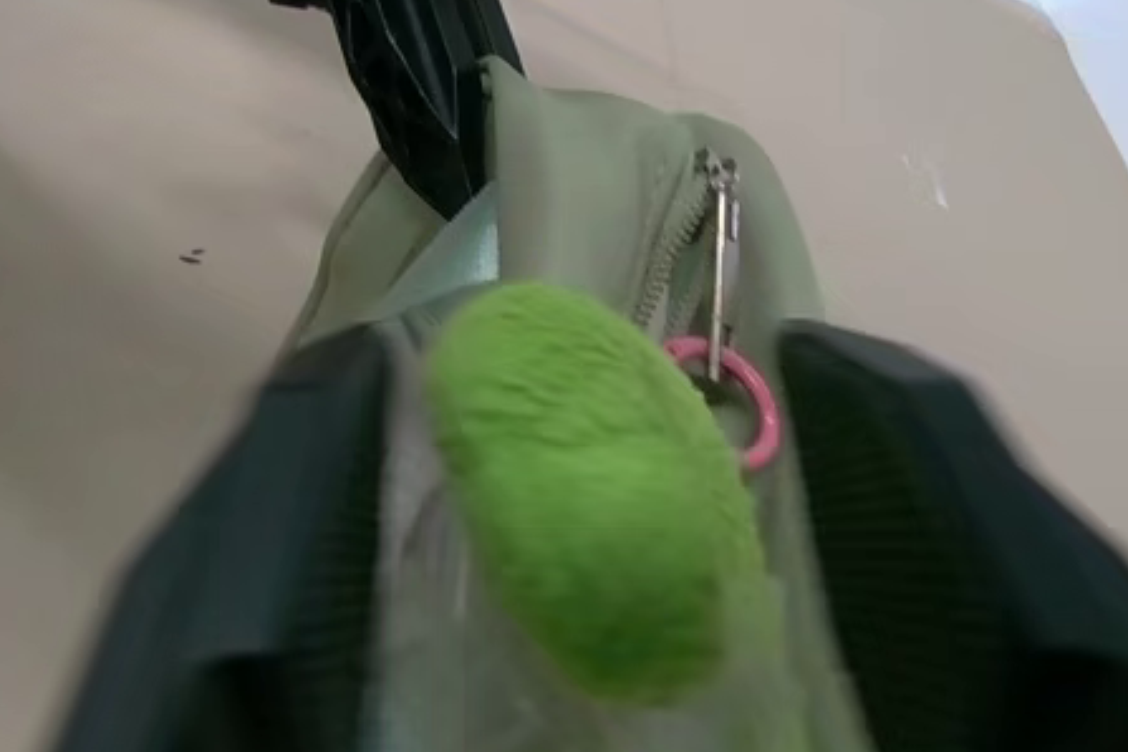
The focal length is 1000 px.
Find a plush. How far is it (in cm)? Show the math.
Pixel: (591, 483)
Edge pixels: (483, 292), (702, 682)
Size in the image = √((702 − 483)² + (682 − 292)²) = 447 px
Actual size ≈ 4.0 cm
Depth = focal length × actual size / size in the image = 1000 × 4.0 / 447 = 8.9 cm
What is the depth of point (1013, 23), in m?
0.73
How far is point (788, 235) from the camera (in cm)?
16.6
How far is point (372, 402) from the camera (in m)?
0.09
